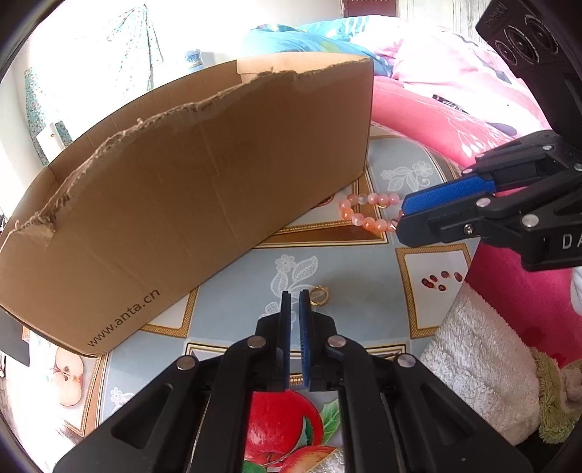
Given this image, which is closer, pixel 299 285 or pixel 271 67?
pixel 299 285

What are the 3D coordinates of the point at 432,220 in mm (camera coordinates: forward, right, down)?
(88, 65, -11)

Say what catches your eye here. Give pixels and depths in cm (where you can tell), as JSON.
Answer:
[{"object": "bench", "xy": [363, 276], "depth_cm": 13.8}, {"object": "gold ring", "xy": [319, 295]}]

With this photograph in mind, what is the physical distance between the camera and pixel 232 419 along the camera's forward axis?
4.3cm

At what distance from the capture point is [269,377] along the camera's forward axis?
6.6 cm

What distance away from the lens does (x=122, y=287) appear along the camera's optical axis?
0.098 m

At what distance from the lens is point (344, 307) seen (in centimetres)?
12.6

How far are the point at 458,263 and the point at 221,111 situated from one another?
179mm

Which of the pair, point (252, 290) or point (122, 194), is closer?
point (122, 194)

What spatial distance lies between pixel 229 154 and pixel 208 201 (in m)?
0.026

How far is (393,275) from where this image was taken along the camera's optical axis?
13.5 cm

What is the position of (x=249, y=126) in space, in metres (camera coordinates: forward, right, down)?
(0.096, -0.020, -0.058)

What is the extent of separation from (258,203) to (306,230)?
47 mm

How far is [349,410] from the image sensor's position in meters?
0.047

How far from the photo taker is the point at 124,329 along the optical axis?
114mm

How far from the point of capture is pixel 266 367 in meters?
0.069

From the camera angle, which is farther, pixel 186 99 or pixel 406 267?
pixel 186 99

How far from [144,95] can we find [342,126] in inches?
9.43
